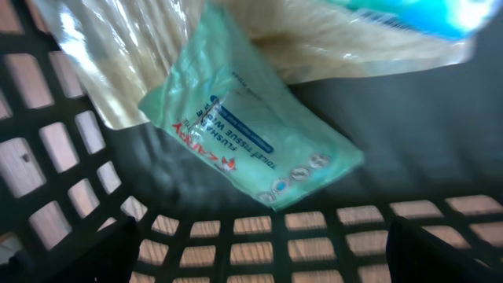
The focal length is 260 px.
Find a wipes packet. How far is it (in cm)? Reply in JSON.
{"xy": [222, 104], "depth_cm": 13.2}
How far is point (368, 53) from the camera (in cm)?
14.0
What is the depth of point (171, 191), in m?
0.192
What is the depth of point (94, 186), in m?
0.155
